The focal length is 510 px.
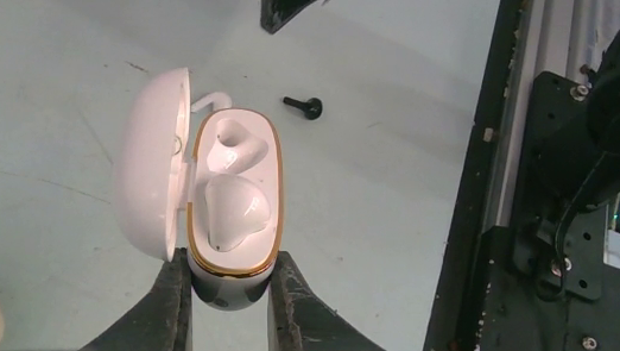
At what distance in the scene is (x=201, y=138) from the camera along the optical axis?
13.2 centimetres

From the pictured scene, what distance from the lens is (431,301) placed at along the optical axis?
364 mm

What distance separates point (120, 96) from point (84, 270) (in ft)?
0.44

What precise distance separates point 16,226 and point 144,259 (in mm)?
86

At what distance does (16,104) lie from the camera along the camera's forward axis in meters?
0.35

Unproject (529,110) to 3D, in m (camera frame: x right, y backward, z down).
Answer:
(0.185, -0.465, -0.055)

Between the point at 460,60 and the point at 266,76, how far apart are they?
0.595 feet

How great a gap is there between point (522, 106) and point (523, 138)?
34 millimetres

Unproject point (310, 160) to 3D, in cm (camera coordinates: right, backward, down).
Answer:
(-0.1, -39.1, -1.1)

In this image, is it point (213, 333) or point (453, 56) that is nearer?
point (213, 333)

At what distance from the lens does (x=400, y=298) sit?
1.176ft

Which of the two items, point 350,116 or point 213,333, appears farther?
point 350,116

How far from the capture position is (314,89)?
1.384ft

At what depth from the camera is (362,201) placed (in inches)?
15.19

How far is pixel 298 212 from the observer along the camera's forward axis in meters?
0.37

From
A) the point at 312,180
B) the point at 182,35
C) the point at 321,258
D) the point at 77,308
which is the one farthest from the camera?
the point at 182,35

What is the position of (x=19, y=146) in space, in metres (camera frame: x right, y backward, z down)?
(-0.202, -0.333, -0.020)

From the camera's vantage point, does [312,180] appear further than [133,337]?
Yes

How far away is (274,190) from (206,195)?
1.7cm

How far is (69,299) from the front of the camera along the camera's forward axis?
0.30 metres

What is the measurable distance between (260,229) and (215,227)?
0.034 feet

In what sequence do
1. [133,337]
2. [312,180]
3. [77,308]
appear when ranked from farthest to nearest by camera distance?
[312,180]
[77,308]
[133,337]

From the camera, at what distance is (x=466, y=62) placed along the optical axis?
1.573 ft
